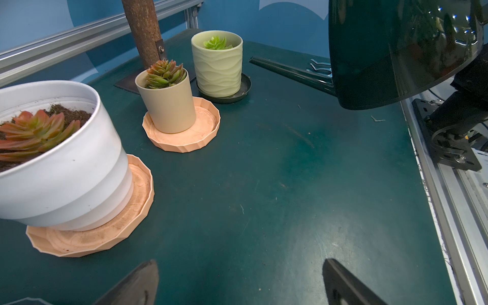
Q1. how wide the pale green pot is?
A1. Close to 10.0 cm.

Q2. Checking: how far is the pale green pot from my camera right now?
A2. Its depth is about 34.2 cm.

